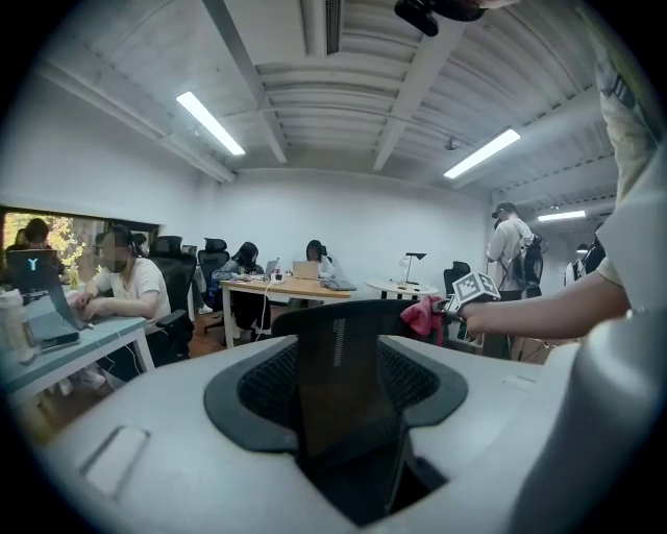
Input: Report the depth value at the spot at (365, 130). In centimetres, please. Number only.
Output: 190.3
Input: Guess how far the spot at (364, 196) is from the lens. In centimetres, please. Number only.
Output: 261.7
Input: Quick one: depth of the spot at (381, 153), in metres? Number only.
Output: 2.033
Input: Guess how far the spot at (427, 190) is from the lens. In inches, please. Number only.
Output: 103.1
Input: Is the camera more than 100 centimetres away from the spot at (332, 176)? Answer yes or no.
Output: Yes.
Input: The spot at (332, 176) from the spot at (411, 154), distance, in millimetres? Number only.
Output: 1438
